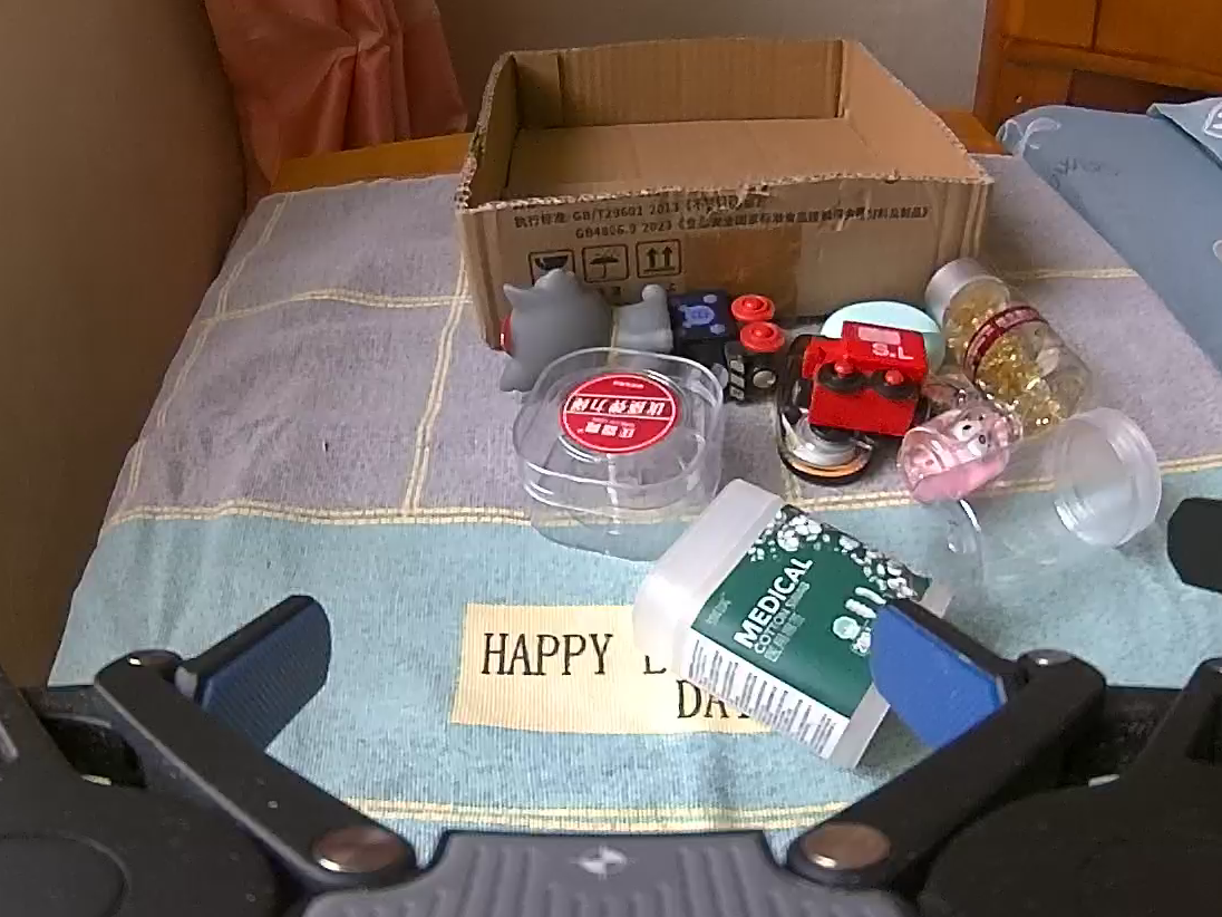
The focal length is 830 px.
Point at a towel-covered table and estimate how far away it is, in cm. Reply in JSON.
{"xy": [300, 551], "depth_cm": 31.4}
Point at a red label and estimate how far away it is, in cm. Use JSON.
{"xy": [622, 440], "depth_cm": 29.7}
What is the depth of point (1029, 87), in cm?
85.4
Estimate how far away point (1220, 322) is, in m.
0.554
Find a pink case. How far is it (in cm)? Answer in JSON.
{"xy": [958, 451], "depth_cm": 29.9}
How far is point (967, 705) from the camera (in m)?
0.102
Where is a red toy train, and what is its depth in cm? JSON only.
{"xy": [867, 373], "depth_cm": 31.7}
